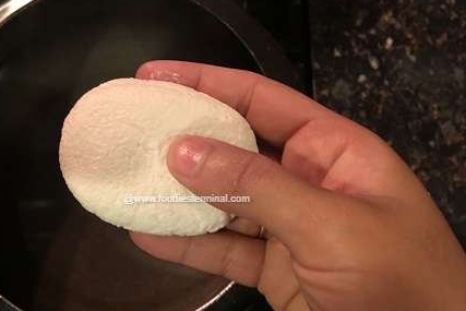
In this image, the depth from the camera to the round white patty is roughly 32.5 centimeters.
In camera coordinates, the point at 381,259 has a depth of 28.8 centimeters.
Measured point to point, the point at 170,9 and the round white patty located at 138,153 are 8.1 centimeters apart.
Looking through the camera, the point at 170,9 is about 37.3 centimeters away.
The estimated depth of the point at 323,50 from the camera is 42.2 centimeters.
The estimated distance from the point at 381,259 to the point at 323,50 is 16.3 centimeters.
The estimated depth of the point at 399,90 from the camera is 41.6 centimeters.
